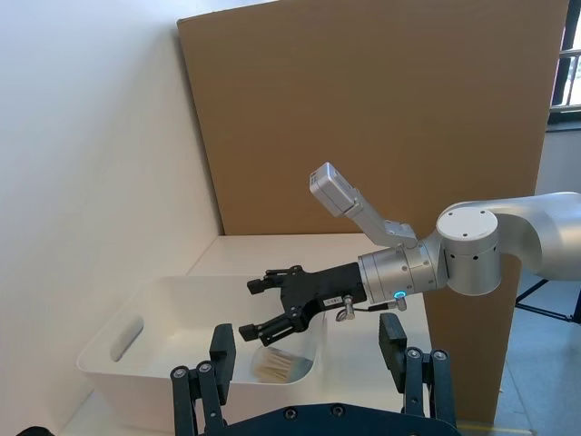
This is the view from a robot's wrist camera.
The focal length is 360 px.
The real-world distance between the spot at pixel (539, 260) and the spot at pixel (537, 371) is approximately 125.7 cm.
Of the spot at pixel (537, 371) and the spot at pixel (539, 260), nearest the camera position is the spot at pixel (539, 260).
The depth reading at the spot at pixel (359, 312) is 62.3 cm.
